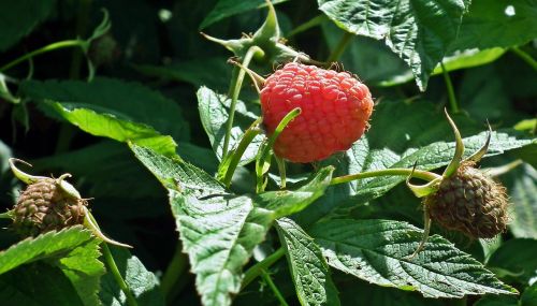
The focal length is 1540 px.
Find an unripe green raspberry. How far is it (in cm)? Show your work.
Location: (469, 203)
Opposite edges: (435, 192), (507, 217)
Size in the image = √((507 − 435)² + (217 − 192)²) = 76 px
True size ≈ 1.4 cm
Depth = focal length × true size / size in the image = 1540 × 1.4 / 76 = 28.4 cm
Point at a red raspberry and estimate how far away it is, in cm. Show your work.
Location: (319, 111)
Opposite edges: (261, 105), (368, 116)
Size in the image = √((368 − 261)² + (116 − 105)²) = 108 px
True size ≈ 2.0 cm
Depth = focal length × true size / size in the image = 1540 × 2.0 / 108 = 28.5 cm
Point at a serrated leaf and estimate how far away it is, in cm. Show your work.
Location: (395, 264)
Opposite edges: (309, 232), (513, 290)
Size in the image = √((513 − 309)² + (290 − 232)²) = 212 px
True size ≈ 4.0 cm
Depth = focal length × true size / size in the image = 1540 × 4.0 / 212 = 29.1 cm
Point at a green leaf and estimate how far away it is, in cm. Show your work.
Location: (404, 153)
Opposite edges: (301, 215), (528, 135)
Size in the image = √((528 − 301)² + (215 − 135)²) = 241 px
True size ≈ 5.1 cm
Depth = focal length × true size / size in the image = 1540 × 5.1 / 241 = 32.6 cm
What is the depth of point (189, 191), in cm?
27.7
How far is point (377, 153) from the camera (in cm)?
32.6
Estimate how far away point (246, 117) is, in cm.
32.8
